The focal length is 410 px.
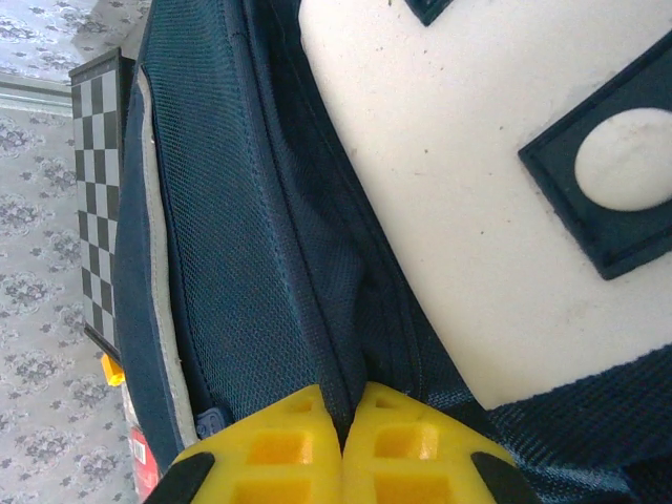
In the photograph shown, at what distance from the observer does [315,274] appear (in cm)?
8.5

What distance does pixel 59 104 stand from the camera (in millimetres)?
629

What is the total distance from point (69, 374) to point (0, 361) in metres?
0.09

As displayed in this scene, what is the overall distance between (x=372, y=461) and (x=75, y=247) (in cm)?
72.3

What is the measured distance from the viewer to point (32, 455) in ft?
1.91

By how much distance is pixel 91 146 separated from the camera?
0.49 metres

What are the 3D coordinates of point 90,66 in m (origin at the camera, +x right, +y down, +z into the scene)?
(-0.282, -0.212, 0.463)

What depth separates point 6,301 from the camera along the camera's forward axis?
0.58m

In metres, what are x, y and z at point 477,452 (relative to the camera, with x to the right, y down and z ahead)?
(0.022, 0.031, 0.063)

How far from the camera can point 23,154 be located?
0.61 metres

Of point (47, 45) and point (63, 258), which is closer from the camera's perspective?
point (47, 45)

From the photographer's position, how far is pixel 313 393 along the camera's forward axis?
8.5cm

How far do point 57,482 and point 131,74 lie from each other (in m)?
0.59

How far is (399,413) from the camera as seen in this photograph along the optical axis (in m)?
0.08

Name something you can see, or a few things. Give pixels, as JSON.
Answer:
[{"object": "student bag", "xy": [242, 210]}]

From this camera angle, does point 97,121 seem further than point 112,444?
No

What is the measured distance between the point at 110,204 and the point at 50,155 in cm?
27.1

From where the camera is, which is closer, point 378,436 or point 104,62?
point 378,436
